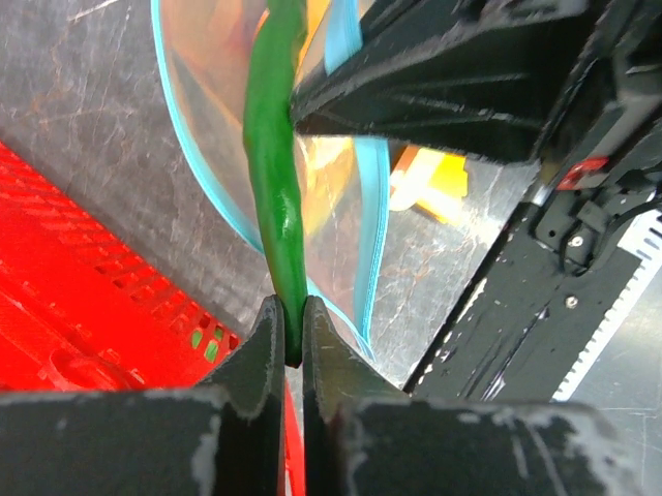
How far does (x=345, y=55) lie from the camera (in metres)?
0.132

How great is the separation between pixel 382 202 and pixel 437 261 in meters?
0.233

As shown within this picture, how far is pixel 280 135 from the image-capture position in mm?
152

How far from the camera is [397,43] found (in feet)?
0.377

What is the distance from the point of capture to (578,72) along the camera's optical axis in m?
0.102

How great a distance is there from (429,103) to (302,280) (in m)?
0.066

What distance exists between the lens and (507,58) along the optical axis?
116mm

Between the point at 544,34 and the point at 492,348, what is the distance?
0.349 m

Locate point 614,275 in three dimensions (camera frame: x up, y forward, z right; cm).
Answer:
(-2.4, 40.7, 24.8)

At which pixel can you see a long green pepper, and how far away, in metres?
(275, 175), 0.148 metres

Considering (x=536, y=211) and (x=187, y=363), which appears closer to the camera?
(x=187, y=363)

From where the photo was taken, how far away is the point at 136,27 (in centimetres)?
36.4

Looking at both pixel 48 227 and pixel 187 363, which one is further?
pixel 48 227

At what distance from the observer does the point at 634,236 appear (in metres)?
0.407

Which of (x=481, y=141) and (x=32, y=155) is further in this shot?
(x=32, y=155)

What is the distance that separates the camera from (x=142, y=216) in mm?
382

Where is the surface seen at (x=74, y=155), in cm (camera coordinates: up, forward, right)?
(8.0, 37.3, -22.2)
